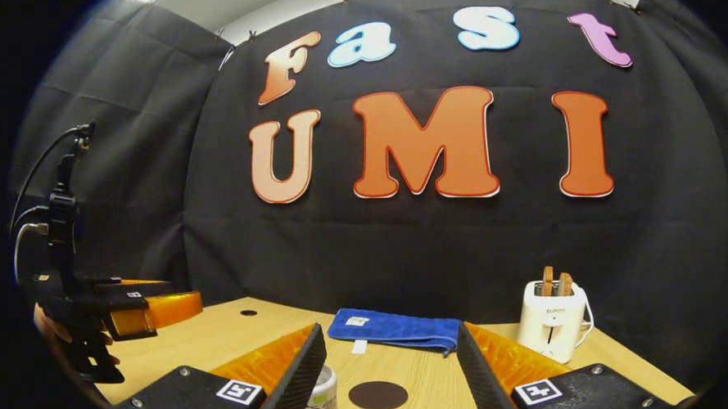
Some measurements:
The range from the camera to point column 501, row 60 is 49 cm.
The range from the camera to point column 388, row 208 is 61 cm.
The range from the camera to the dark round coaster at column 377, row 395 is 30 cm.
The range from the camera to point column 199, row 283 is 79 cm.
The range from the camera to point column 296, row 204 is 72 cm.
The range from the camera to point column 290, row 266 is 73 cm.
